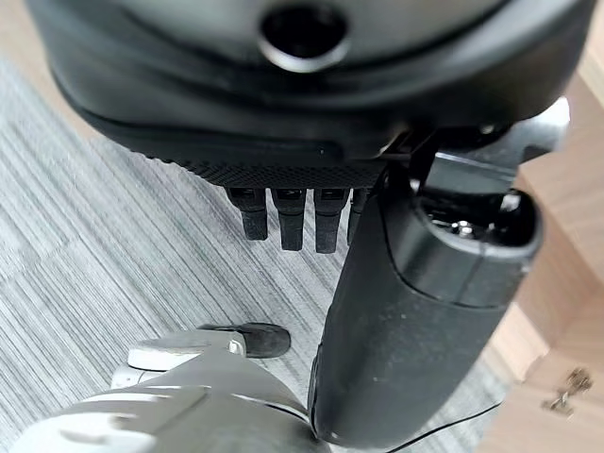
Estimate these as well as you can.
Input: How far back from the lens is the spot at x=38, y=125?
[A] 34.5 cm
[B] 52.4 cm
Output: [B]
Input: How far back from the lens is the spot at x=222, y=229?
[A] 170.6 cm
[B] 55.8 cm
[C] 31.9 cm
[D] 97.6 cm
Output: [B]
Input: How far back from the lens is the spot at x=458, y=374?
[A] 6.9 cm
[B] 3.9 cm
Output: [A]
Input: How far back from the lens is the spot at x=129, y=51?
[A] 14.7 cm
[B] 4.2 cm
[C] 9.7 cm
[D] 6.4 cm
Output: [B]
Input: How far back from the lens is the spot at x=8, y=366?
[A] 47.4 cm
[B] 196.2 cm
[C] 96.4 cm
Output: [A]
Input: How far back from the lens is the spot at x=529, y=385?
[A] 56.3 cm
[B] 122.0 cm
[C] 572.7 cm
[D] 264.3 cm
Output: [A]
